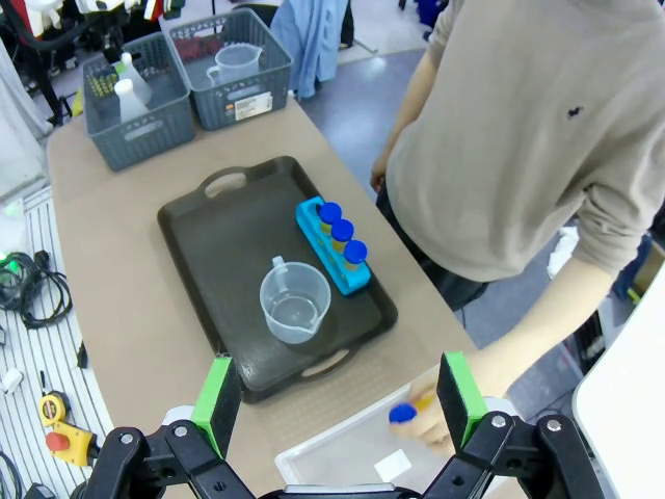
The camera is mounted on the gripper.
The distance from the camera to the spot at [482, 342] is 156 cm.
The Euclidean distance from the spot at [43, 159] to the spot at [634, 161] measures 246 cm.
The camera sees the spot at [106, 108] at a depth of 77 cm.
